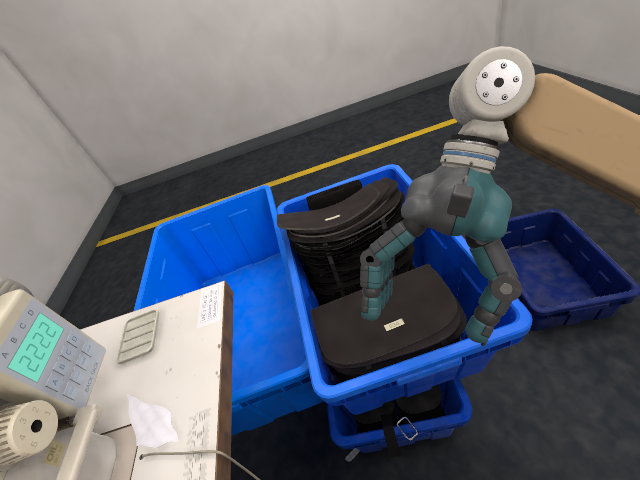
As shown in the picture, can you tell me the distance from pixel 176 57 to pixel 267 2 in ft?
2.500

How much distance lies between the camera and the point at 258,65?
8.114 ft

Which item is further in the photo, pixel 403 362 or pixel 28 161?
pixel 28 161

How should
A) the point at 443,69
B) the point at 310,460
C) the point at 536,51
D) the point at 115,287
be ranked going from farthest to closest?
the point at 443,69 > the point at 536,51 > the point at 115,287 > the point at 310,460

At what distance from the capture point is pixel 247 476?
1.030 metres

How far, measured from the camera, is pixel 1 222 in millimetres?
1744

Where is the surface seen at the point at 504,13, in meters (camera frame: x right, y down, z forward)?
(1.462, -1.795, 2.541)

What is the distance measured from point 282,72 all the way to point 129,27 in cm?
106.8

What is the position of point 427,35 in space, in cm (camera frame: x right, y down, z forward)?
(86.2, -163.9, 256.9)

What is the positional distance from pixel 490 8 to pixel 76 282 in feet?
11.937

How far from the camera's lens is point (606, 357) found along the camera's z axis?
100.5cm

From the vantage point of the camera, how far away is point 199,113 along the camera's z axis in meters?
2.608

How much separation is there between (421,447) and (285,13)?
2.674 m

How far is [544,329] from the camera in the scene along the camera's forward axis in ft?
3.656

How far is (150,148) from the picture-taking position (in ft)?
8.877

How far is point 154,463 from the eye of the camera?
0.386 m

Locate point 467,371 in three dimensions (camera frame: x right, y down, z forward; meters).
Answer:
(0.334, 0.298, 0.726)

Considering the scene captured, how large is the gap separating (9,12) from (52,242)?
147.8cm

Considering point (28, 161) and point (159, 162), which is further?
point (159, 162)

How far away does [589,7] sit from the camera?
1.889m

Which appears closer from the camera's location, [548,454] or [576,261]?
[548,454]

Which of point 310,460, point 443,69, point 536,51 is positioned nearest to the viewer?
point 310,460

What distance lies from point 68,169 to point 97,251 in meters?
0.658
